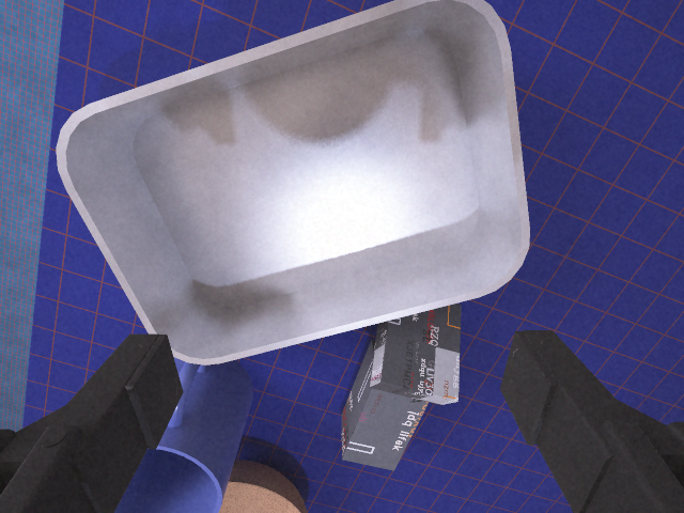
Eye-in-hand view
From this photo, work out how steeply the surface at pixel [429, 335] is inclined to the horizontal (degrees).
50
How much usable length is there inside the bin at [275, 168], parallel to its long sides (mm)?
222
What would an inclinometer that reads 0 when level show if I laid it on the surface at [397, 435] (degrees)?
0
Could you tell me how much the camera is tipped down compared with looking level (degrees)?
68
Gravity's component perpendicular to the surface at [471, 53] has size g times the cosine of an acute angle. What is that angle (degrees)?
90
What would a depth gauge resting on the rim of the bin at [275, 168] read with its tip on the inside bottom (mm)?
66
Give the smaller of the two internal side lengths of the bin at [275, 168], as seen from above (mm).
149
